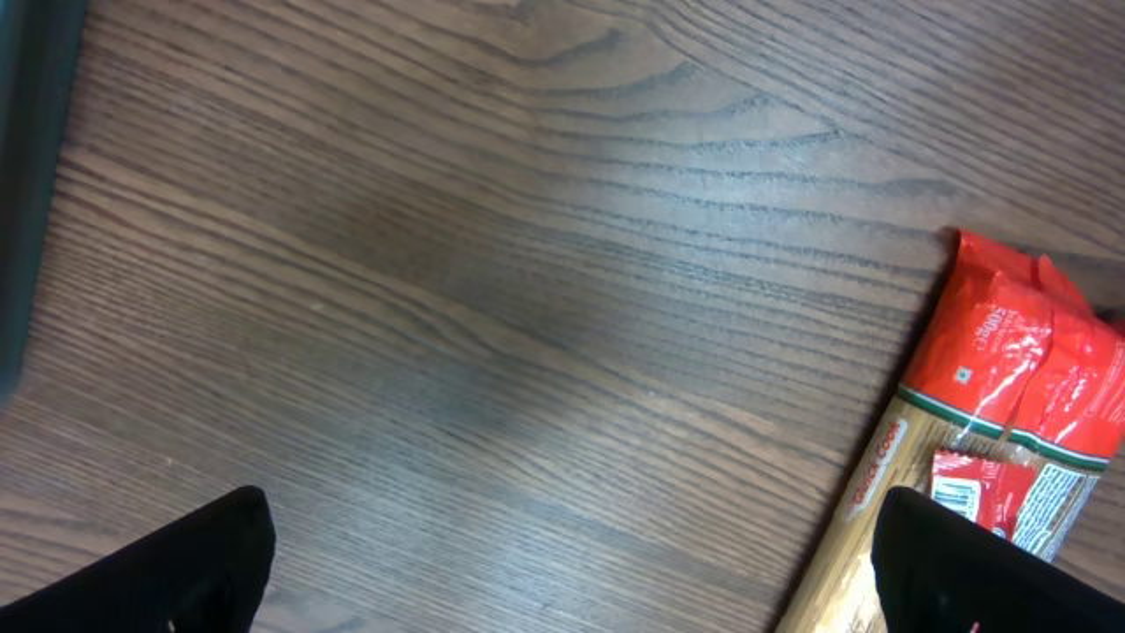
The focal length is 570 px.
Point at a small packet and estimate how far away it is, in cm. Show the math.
Position in the image: (978, 486)
Edges: (932, 469), (1022, 505)
Apparent span = sqrt((1022 - 932)^2 + (505 - 469)^2) = 97 px
Real span: about 3.6 cm
Depth = focal length * real span / apparent span = 570 * 3.6 / 97 = 21.2 cm
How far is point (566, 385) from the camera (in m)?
0.245
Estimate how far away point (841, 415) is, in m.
0.247
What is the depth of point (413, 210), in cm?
22.9
